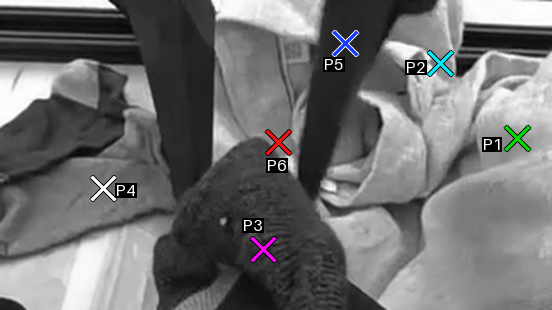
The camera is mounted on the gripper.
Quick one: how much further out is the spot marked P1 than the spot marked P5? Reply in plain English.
Something like 8.9 cm.
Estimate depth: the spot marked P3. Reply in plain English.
Depth: 9.1 cm.
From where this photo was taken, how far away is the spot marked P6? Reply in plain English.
Roughly 36.7 cm from the viewpoint.
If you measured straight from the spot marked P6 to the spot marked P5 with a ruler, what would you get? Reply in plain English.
Approximately 23.6 cm.
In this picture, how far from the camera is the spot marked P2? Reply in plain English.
It's roughly 37.8 cm from the lens.
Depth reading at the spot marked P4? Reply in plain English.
Looks like 35.8 cm.
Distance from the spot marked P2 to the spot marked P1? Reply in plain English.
~16.6 cm
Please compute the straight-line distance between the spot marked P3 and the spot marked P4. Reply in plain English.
That's roughly 29.0 cm.
